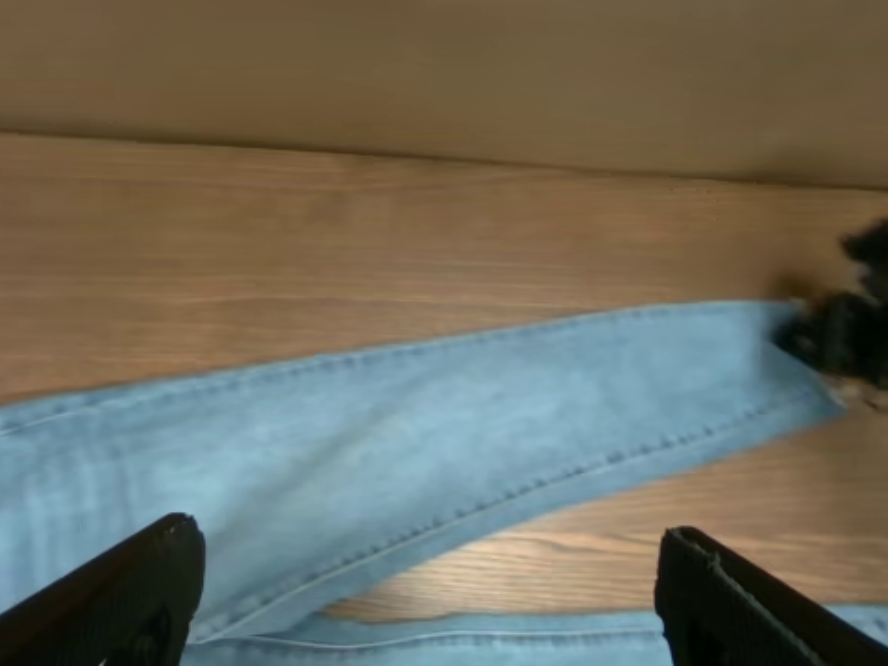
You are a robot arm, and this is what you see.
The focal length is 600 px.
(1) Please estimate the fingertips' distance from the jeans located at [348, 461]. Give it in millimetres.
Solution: 441 mm.
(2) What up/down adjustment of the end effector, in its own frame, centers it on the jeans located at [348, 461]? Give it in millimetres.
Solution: 257 mm down.
